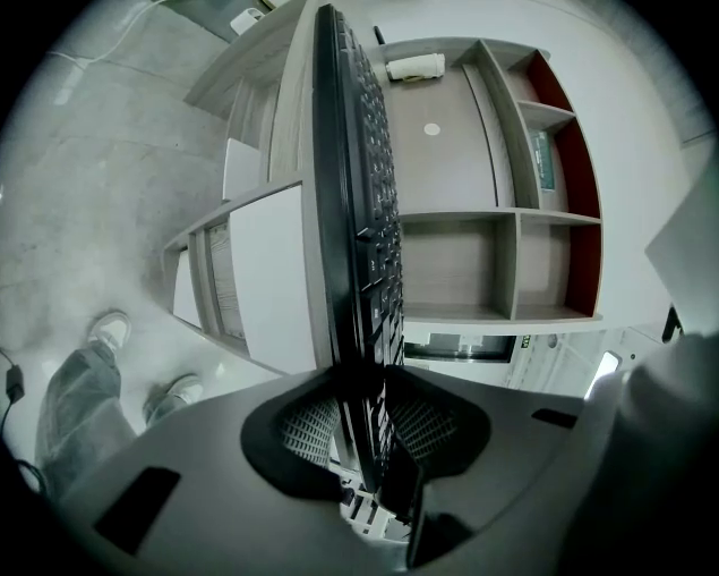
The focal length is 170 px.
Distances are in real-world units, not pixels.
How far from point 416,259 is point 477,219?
21.7 centimetres

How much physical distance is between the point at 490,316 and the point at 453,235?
258mm

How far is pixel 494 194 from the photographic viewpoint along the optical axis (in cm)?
39.3

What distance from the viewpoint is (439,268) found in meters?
0.51

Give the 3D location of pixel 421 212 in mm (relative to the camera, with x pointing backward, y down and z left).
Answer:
(-363, -175, -143)

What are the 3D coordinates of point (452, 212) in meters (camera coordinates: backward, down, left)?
(-0.353, -0.177, -0.217)

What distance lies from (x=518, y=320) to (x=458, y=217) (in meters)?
0.31

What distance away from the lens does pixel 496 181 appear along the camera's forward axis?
1.245 ft

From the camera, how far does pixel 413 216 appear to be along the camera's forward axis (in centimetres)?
39.2

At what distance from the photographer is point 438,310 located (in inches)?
18.85

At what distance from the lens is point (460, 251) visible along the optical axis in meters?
0.47

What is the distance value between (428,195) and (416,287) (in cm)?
29.7

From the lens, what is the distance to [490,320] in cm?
35.9

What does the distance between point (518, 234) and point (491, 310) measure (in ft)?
0.72

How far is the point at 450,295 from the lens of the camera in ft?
1.67

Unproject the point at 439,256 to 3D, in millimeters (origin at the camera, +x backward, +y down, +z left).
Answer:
(-498, -97, -250)

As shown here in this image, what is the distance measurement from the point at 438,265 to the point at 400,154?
391mm

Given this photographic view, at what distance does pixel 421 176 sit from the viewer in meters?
0.47
